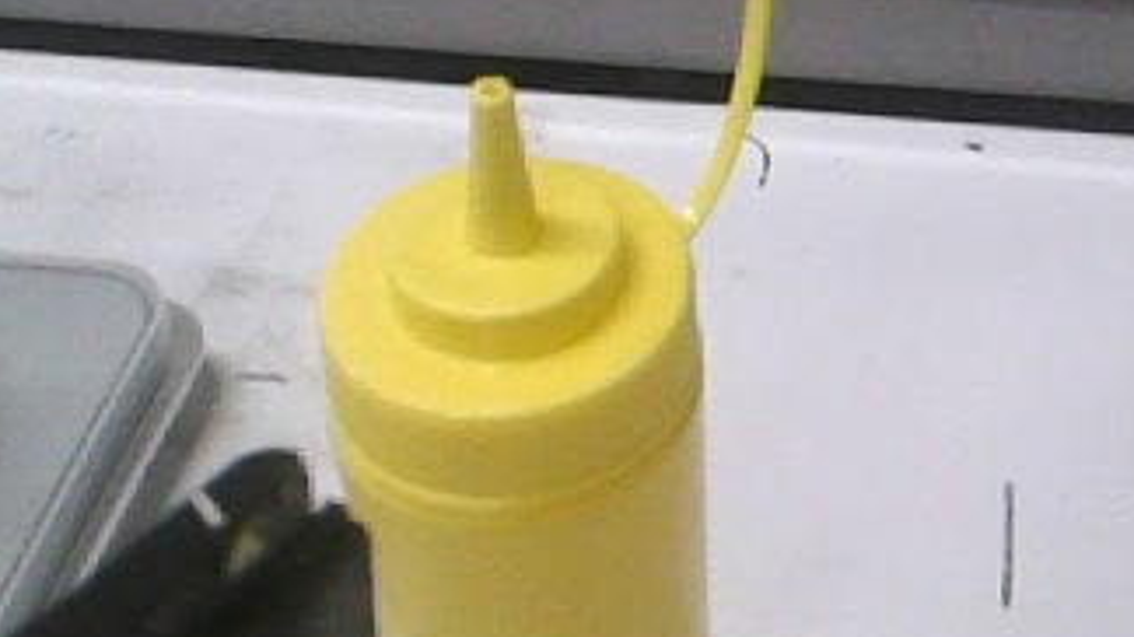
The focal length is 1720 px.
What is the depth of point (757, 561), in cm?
43.0
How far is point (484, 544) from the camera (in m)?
0.272
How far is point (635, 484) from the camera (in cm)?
27.8
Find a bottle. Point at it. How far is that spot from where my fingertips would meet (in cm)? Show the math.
Where the fingertips would meet: at (863, 562), depth: about 11.7 cm
Bottle: at (516, 355), depth: about 26.3 cm
Ahead = object depth - fingertip depth = 26.3 - 11.7 = 14.6 cm
Right of the fingertips: about -4.9 cm
Down from the fingertips: about 0.9 cm
Distance = sqrt(ahead^2 + right^2 + down^2) = sqrt(14.6^2 + (-4.9)^2 + 0.9^2) = 15.4 cm
